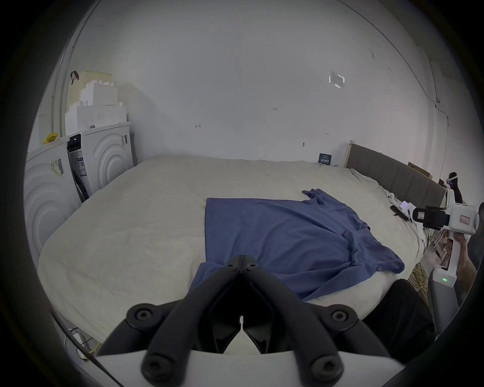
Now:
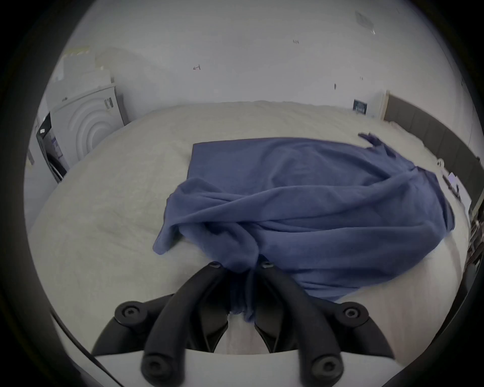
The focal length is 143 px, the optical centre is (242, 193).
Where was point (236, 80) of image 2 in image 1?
[226, 141]
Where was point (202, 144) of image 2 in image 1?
[213, 199]
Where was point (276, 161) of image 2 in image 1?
[244, 212]
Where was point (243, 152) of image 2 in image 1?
[230, 207]
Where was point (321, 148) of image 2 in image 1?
[268, 204]
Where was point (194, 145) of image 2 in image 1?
[207, 199]
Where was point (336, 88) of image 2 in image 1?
[305, 145]
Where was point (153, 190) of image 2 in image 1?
[190, 220]
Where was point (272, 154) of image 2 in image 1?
[243, 209]
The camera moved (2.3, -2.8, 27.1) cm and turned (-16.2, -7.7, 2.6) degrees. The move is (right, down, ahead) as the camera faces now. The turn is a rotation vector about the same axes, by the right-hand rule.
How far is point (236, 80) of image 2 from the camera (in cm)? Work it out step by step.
Same point in image 1: (226, 141)
Lens distortion: too large to triangulate
Depth ~ 73.2 cm
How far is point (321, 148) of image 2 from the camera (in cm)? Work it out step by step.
Same point in image 1: (268, 204)
Lens distortion: too large to triangulate
Depth ~ 22.4 cm
